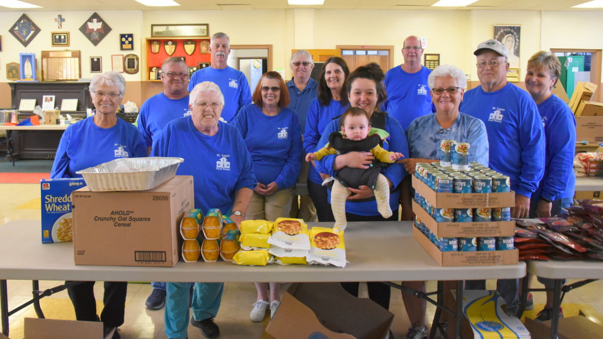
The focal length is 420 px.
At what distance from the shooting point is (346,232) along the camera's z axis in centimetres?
212

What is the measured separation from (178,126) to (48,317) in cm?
171

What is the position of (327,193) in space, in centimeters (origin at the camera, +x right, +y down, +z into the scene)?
(17, 16, 267)

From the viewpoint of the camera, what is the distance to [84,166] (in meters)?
2.31

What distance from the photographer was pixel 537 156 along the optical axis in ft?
7.81

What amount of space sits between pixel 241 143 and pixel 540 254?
1.57m

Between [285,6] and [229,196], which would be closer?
[229,196]

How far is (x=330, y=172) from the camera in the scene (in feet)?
7.43

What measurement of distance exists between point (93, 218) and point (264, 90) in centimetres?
163

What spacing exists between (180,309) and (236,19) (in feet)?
28.7

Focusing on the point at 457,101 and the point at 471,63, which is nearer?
the point at 457,101

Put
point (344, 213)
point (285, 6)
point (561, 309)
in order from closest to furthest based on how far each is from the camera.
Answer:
point (344, 213)
point (561, 309)
point (285, 6)

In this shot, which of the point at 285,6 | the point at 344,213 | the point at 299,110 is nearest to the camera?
the point at 344,213

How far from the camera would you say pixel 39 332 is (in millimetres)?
1874

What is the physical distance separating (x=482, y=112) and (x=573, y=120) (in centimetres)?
69

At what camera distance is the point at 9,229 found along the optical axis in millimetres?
2117

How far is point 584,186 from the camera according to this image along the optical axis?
306 cm

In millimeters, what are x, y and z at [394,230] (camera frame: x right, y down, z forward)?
(481, 318, 2158)

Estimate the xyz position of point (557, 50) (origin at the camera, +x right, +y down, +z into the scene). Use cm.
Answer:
(622, -290, 1012)

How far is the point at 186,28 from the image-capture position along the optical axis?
9789 millimetres

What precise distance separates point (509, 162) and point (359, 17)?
26.8 ft

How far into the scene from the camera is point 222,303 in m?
3.04
